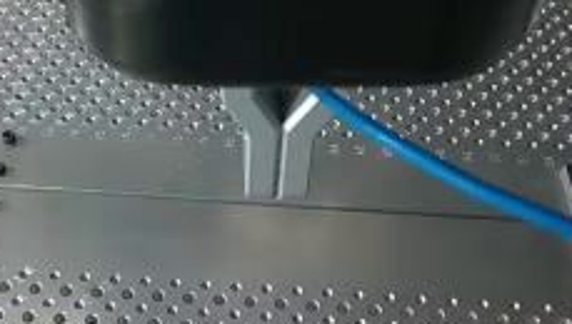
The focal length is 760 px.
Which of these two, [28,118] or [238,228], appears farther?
[28,118]

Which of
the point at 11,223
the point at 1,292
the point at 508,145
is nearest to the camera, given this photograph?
the point at 1,292

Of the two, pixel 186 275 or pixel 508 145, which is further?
pixel 508 145

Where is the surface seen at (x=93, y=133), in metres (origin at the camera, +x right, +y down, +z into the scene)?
(-0.147, -0.022, 0.571)

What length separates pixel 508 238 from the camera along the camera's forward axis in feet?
1.785

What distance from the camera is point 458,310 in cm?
50.4

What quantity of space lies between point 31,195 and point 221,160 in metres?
0.140

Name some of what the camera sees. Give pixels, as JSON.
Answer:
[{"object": "blue cable", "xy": [493, 195]}]

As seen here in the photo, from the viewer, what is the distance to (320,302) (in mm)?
498

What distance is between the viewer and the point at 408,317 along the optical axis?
0.497 meters

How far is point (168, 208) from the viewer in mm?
534

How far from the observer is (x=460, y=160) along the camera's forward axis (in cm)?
58.5

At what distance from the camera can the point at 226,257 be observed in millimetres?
512

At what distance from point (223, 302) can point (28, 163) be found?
18.2 centimetres

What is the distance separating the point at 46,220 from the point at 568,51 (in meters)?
0.457

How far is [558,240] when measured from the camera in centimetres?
54.7

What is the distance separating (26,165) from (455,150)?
323 mm

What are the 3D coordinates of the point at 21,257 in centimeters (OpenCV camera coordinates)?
(-17.7, 6.5, 49.7)
